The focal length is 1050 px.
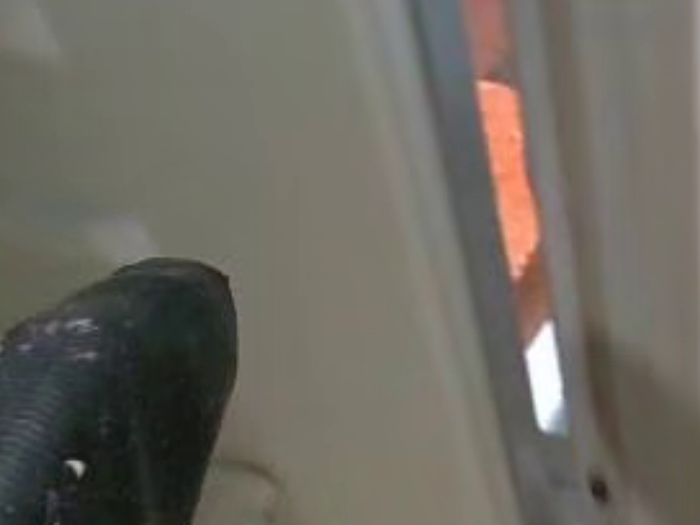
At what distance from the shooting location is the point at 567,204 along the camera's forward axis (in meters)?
0.204

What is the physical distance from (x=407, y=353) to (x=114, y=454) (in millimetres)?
185

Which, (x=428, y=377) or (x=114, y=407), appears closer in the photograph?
(x=114, y=407)

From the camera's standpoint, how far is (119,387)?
0.245 ft

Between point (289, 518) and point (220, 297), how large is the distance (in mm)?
249

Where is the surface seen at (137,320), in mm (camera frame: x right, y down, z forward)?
(-16, 4, 81)

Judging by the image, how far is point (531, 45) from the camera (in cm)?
18.3

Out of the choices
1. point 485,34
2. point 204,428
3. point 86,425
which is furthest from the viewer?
point 485,34

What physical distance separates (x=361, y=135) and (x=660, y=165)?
0.205 ft

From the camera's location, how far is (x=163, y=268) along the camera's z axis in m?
0.093

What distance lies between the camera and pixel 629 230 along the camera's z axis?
0.195 meters

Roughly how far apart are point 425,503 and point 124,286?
22.8cm

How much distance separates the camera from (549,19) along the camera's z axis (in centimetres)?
17.6

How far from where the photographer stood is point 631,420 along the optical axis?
23.5 centimetres

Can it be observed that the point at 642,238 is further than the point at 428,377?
No

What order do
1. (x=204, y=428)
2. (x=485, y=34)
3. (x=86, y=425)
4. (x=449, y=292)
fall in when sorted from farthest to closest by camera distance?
1. (x=449, y=292)
2. (x=485, y=34)
3. (x=204, y=428)
4. (x=86, y=425)

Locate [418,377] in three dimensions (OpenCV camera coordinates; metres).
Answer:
(0.018, 0.029, 0.260)

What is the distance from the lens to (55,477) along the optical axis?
6.5 centimetres

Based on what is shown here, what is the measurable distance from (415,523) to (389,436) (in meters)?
0.042

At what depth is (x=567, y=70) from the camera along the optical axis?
180 millimetres

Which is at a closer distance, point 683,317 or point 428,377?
point 683,317

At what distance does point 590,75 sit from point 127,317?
119mm

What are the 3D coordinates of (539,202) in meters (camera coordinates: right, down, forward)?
(0.039, -0.012, 0.210)
